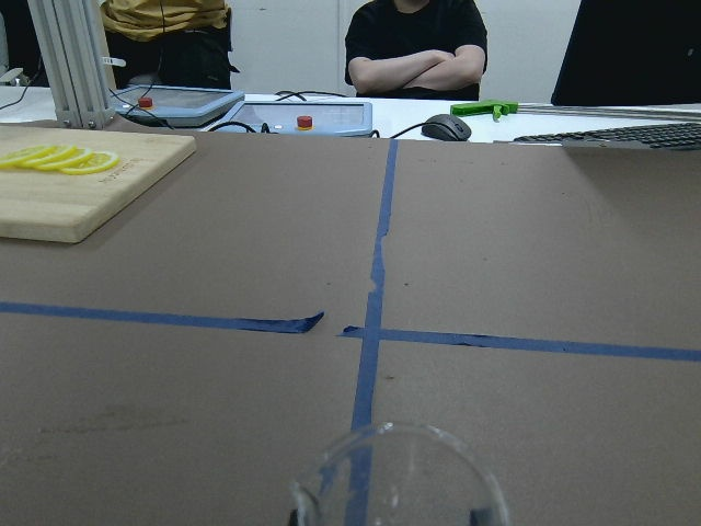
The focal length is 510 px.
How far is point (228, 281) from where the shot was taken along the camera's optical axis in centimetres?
35.9

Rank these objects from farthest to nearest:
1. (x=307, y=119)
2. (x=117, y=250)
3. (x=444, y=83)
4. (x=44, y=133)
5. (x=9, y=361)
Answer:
1. (x=444, y=83)
2. (x=307, y=119)
3. (x=44, y=133)
4. (x=117, y=250)
5. (x=9, y=361)

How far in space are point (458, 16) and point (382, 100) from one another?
605 millimetres

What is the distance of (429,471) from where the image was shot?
22.2 centimetres

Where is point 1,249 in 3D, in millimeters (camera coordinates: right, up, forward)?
(-272, 9, 392)

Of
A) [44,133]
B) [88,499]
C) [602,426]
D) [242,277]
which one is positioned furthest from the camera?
[44,133]

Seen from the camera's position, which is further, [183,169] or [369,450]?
[183,169]

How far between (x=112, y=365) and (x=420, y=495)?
181 mm

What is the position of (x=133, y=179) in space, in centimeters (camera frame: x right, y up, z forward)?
(-20.5, 7.7, 47.5)

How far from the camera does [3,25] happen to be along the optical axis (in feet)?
7.396

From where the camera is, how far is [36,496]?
0.211m

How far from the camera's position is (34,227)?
1.304ft

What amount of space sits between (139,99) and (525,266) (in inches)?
36.54

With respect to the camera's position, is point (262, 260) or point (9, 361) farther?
point (262, 260)

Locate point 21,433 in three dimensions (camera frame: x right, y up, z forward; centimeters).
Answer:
(-15.7, -8.2, 23.9)

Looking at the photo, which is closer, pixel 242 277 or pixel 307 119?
pixel 242 277

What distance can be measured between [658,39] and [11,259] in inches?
29.88

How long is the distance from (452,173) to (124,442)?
422mm

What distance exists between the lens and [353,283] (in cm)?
35.9

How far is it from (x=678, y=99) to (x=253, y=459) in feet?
2.506

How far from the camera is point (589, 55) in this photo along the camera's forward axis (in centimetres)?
63.8

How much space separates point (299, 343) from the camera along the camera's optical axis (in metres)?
0.300

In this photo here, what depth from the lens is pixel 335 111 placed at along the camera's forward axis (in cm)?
106.2
